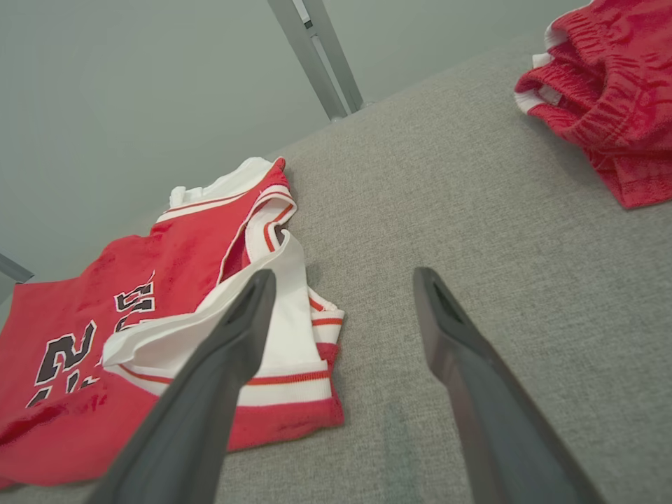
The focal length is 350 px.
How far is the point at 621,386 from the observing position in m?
0.128

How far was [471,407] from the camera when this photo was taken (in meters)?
0.069

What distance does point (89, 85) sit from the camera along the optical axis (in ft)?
2.055

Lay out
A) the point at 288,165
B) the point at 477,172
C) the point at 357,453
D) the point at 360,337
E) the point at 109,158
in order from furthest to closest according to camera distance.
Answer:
the point at 109,158 > the point at 288,165 > the point at 477,172 > the point at 360,337 > the point at 357,453

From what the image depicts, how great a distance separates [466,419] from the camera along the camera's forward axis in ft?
0.233

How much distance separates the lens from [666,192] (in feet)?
0.522

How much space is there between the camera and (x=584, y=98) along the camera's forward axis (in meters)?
0.184

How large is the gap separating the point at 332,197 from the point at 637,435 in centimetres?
21.7

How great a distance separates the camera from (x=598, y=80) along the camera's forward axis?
0.194 m

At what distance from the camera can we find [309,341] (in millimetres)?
176

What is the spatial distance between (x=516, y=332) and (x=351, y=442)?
8.8cm

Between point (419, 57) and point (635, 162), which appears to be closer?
point (635, 162)

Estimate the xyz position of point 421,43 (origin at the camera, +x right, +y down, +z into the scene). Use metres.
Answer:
(0.152, -0.368, 0.607)

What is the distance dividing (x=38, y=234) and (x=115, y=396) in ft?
2.966

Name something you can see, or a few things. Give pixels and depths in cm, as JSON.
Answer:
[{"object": "garment", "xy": [163, 280], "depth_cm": 27.9}]

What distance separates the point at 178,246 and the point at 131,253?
7.5cm

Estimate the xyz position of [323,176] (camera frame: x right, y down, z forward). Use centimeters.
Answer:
(-1.1, -6.6, 30.3)
